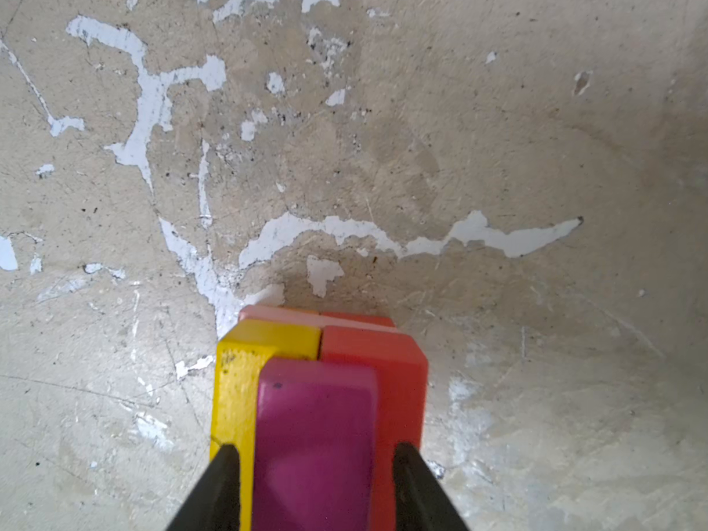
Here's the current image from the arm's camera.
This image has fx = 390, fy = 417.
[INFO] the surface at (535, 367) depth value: 17.5 cm
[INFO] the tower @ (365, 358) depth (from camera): 10.9 cm
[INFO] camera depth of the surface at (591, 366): 17.7 cm
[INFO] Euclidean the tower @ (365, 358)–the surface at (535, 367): 9.9 cm
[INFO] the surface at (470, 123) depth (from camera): 16.6 cm
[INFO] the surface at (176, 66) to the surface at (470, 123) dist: 12.6 cm
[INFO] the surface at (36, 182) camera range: 15.6 cm
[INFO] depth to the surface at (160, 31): 15.5 cm
